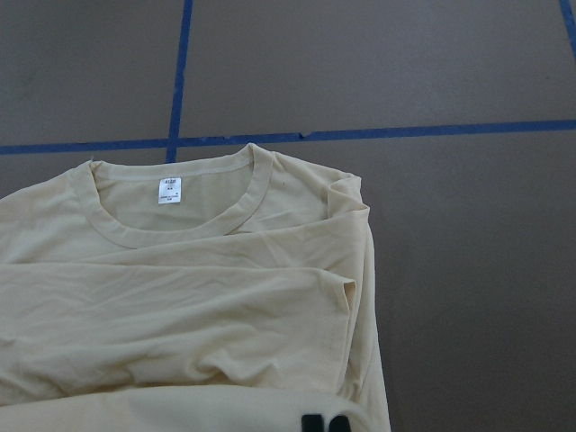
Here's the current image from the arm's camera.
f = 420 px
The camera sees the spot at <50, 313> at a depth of 14in.
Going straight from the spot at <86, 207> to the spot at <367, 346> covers 11in.
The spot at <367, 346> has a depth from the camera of 13in.
